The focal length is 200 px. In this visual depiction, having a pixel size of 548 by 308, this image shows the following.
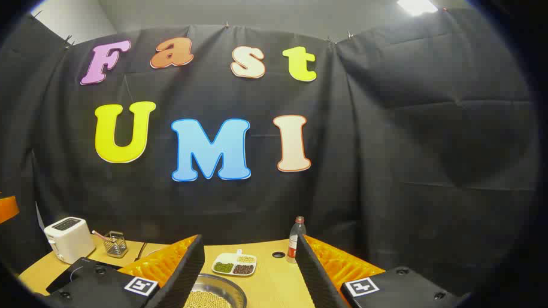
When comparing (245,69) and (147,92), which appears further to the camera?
(245,69)

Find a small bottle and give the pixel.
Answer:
(293, 240)

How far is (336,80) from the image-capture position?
103.3 centimetres

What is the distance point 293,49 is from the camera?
3.263ft

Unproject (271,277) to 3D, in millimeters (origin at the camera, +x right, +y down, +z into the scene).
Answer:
(4, 474, 530)

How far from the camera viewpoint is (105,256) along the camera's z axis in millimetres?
428

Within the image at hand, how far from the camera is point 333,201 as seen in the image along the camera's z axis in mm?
937

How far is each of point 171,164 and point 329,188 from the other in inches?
30.25

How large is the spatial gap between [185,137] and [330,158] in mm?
716

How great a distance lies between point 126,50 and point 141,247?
3.713 feet

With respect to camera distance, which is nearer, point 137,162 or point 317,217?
point 137,162

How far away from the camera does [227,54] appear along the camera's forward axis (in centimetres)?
85.5

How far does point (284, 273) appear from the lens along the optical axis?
0.553 meters

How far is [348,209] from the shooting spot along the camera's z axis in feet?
3.022

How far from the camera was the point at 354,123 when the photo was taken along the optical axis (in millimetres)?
985

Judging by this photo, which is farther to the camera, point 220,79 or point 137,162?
point 220,79

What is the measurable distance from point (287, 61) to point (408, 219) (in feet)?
3.559

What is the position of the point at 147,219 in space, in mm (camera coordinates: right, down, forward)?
(-560, 336, 682)
